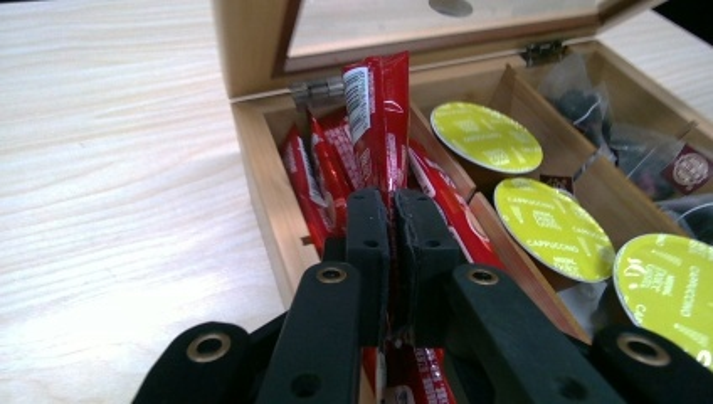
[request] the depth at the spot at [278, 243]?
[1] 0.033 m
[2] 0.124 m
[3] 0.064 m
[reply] [2]
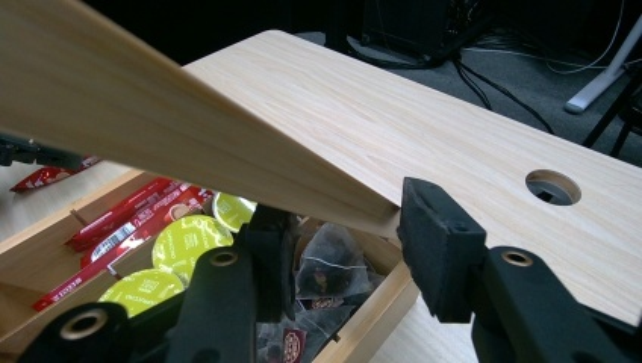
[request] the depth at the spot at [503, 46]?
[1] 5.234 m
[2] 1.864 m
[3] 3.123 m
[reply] [2]
